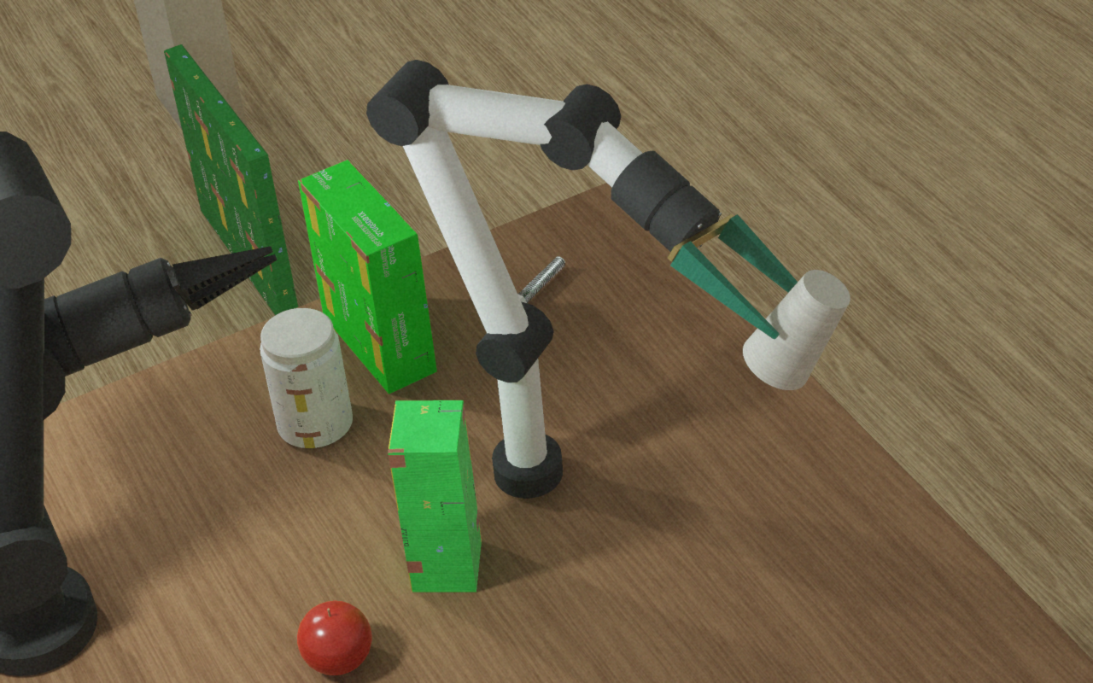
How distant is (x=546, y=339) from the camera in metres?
2.115

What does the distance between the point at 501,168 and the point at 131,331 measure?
2.093 metres

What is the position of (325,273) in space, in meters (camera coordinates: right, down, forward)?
(-0.257, -0.079, 2.384)

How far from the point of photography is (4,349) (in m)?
1.858

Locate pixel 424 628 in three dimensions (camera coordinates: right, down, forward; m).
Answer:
(-0.125, 0.295, 2.104)

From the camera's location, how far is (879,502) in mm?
2190

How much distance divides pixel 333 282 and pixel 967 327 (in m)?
1.545

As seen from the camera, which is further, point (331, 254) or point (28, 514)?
point (331, 254)

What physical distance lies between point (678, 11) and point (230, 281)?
250.5 centimetres

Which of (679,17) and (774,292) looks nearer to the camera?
(774,292)

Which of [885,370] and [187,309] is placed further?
[885,370]

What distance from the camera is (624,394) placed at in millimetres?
2338

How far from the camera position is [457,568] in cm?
211.0

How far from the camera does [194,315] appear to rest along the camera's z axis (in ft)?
12.220

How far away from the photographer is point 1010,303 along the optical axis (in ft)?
11.825

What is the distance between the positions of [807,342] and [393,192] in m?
2.164

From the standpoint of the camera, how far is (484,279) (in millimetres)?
2050
